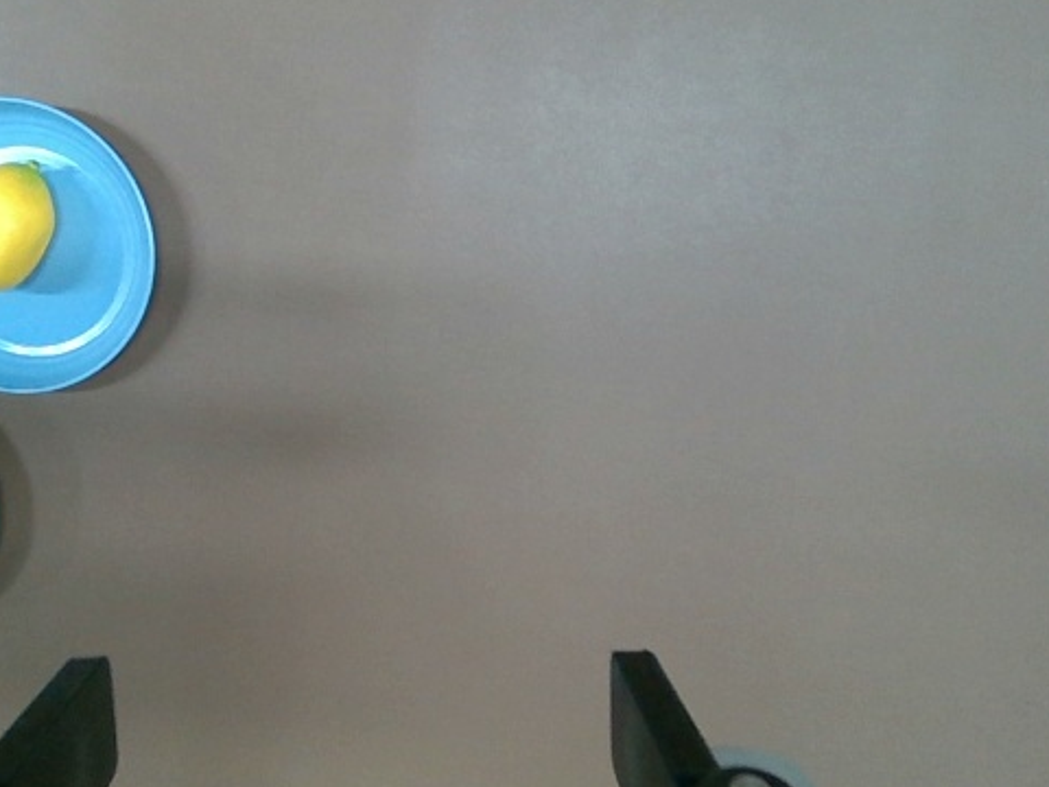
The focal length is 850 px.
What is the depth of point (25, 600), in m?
0.644
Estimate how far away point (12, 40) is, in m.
0.573
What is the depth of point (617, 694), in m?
0.143
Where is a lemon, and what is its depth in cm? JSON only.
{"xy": [1, 217], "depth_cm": 52.8}
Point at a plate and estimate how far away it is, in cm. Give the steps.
Position in the image: (44, 333)
Endpoints: (10, 99), (10, 390)
Size in the image = 390 − 99 = 291 px
True size ≈ 19.9 cm
Depth = focal length × true size / size in the image = 850 × 19.9 / 291 = 58.1 cm
